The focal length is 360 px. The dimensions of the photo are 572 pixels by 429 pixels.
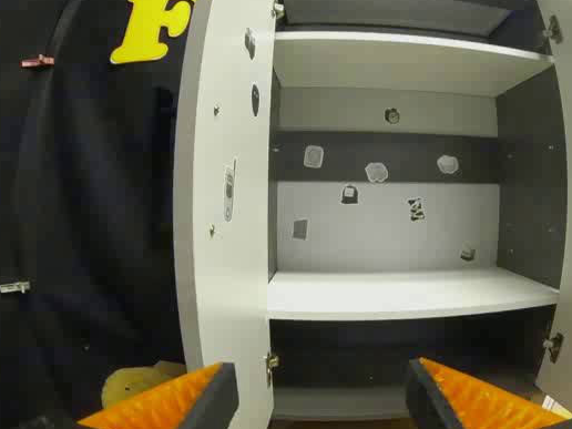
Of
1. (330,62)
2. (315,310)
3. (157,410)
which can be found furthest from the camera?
(330,62)

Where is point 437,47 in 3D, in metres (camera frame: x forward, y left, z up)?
(0.479, -0.242, 0.310)

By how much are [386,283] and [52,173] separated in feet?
2.948

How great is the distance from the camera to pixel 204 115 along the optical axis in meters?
0.224

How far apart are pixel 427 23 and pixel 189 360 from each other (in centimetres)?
80.6

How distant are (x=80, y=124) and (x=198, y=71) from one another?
0.830m

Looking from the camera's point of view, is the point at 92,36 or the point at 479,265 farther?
the point at 92,36

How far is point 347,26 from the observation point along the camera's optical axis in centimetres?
67.7

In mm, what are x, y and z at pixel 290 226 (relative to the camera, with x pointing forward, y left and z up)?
(729, -10, -29)

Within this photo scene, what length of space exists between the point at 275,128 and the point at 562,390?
737mm

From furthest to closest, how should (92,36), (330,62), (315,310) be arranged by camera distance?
(92,36), (330,62), (315,310)

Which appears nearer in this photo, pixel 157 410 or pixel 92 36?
pixel 157 410

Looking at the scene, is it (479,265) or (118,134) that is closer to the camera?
(479,265)

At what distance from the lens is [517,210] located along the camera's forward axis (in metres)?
0.599

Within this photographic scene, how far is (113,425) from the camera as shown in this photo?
0.296 ft

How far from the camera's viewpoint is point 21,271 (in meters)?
0.755

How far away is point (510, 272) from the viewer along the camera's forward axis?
0.606 m

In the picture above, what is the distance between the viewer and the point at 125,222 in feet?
2.756

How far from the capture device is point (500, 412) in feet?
0.280

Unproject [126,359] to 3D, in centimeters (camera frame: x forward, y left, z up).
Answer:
(82.7, 44.2, -45.1)

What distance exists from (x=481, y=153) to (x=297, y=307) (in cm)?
55.0

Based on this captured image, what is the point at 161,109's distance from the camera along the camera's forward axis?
0.840 meters

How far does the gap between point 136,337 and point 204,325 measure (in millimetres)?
753
